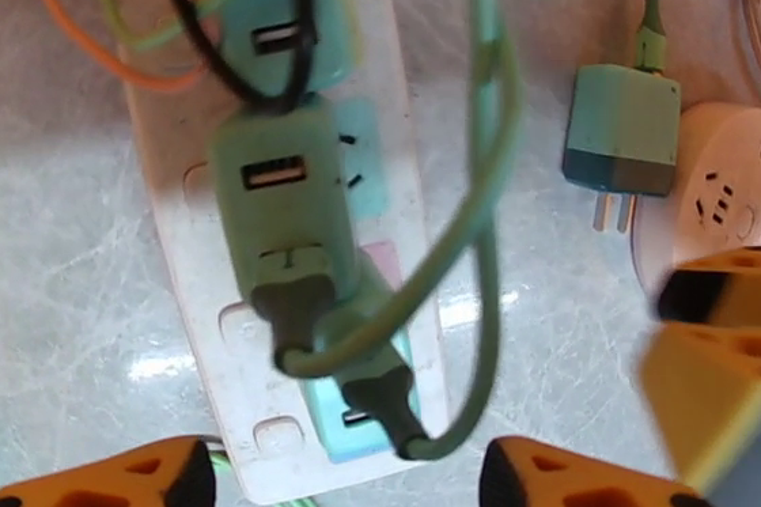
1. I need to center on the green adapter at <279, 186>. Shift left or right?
left
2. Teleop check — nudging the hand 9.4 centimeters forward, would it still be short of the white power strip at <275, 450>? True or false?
false
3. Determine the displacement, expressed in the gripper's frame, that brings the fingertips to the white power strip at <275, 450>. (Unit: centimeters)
2.3 centimeters left; 7.7 centimeters down; 5.3 centimeters forward
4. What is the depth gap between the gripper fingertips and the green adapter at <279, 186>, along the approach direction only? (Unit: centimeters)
about 4.2 centimeters
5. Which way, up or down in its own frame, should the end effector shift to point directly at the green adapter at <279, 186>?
up
